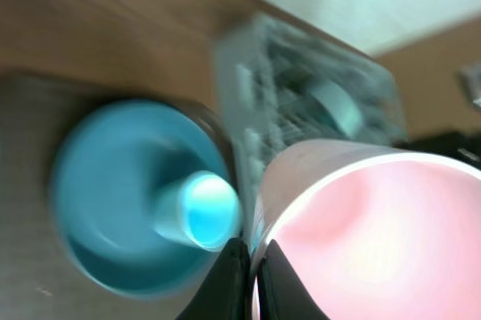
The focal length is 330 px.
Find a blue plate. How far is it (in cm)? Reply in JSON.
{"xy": [136, 147], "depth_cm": 39.9}
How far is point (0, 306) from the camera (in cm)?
28.1
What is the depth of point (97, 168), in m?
0.359
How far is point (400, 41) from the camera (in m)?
0.930
